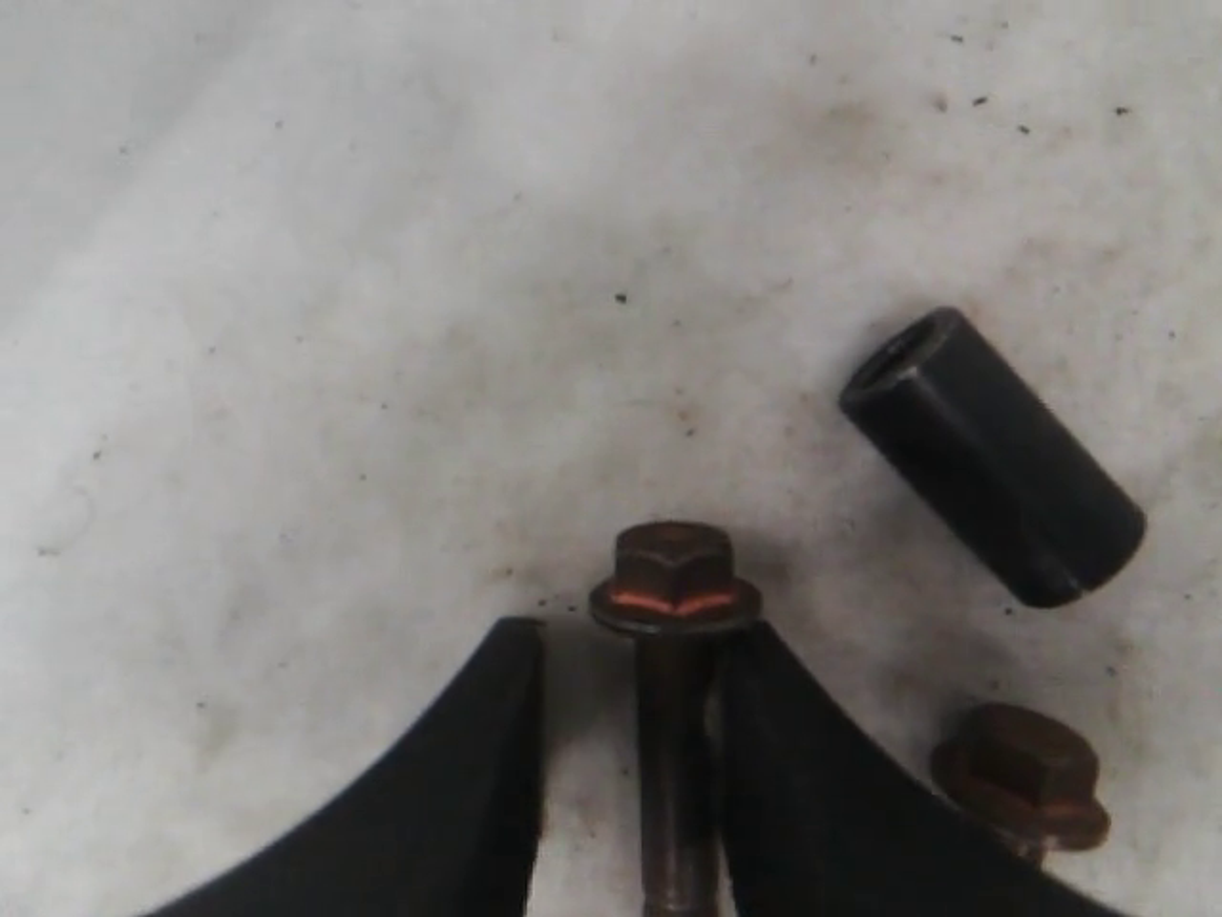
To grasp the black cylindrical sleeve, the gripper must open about 1.7 centimeters.
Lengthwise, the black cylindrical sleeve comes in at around 3.6 centimeters.
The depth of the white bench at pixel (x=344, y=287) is 11.9 centimeters.
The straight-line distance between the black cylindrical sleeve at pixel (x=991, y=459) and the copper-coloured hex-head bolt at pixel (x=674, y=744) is 4.9 centimeters.
